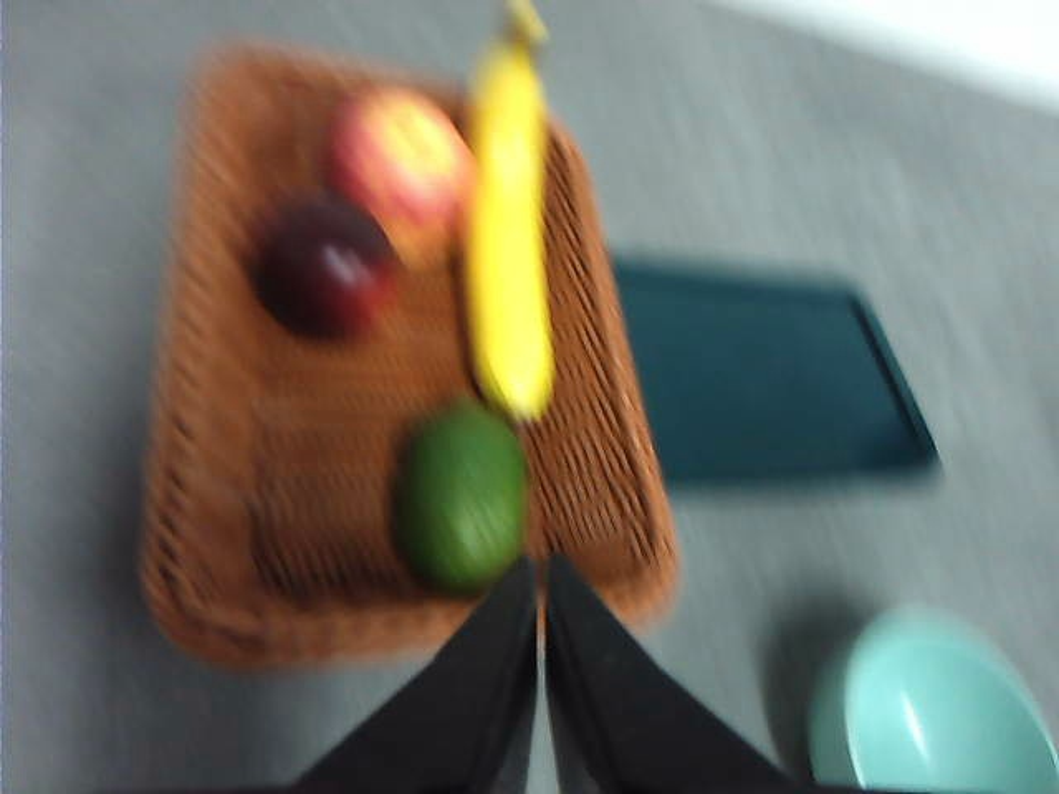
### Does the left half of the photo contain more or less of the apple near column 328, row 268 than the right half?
more

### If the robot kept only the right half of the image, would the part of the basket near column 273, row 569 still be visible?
no

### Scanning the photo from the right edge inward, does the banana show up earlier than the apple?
yes

